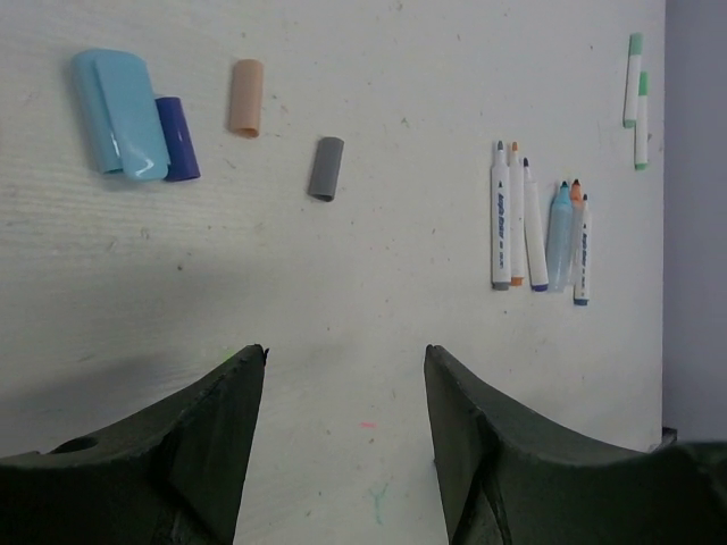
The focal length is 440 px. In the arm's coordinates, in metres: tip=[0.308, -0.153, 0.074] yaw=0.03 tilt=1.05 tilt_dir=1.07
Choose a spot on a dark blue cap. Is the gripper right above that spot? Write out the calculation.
Dark blue cap: at (183, 167)
Where the gripper would land: (250, 330)
Error right in the image ≈ -0.034 m
Error up in the image ≈ 0.065 m
Image right, in the arm's axes = (cos(yaw), sin(yaw)) = (cos(0.03), sin(0.03)) = (1.000, 0.030)
Image up, in the arm's axes = (-sin(yaw), cos(yaw)) = (-0.030, 1.000)
Move = error right × image right + error up × image up = -0.034 × (1.000, 0.030) + 0.065 × (-0.030, 1.000) = (-0.036, 0.064) m
Goal = tip + move = (0.308, -0.153) + (-0.036, 0.064) = (0.272, -0.089) m
Length of the move = √((-0.036)² + 0.064²) = 0.073 m
Lined up (within 0.02 m)? 0.073 ≥ 0.02, so no
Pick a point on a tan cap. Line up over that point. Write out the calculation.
Tan cap: at (245, 97)
Where the gripper would land: (250, 330)
Error right in the image ≈ -0.008 m
Error up in the image ≈ 0.100 m
Image right, in the arm's axes = (cos(yaw), sin(yaw)) = (cos(0.03), sin(0.03)) = (1.000, 0.030)
Image up, in the arm's axes = (-sin(yaw), cos(yaw)) = (-0.030, 1.000)
Move = error right × image right + error up × image up = -0.008 × (1.000, 0.030) + 0.100 × (-0.030, 1.000) = (-0.011, 0.100) m
Goal = tip + move = (0.308, -0.153) + (-0.011, 0.100) = (0.297, -0.053) m
Length of the move = √((-0.011)² + 0.100²) = 0.101 m
Already lined up (within 0.02 m)? 0.101 ≥ 0.02, so no
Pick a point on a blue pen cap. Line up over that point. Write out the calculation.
Blue pen cap: at (111, 78)
Where the gripper would land: (250, 330)
Error right in the image ≈ -0.060 m
Error up in the image ≈ 0.089 m
Image right, in the arm's axes = (cos(yaw), sin(yaw)) = (cos(0.03), sin(0.03)) = (1.000, 0.030)
Image up, in the arm's axes = (-sin(yaw), cos(yaw)) = (-0.030, 1.000)
Move = error right × image right + error up × image up = -0.060 × (1.000, 0.030) + 0.089 × (-0.030, 1.000) = (-0.063, 0.087) m
Goal = tip + move = (0.308, -0.153) + (-0.063, 0.087) = (0.245, -0.066) m
Length of the move = √((-0.063)² + 0.087²) = 0.107 m
Already lined up (within 0.02 m)? 0.107 ≥ 0.02, so no
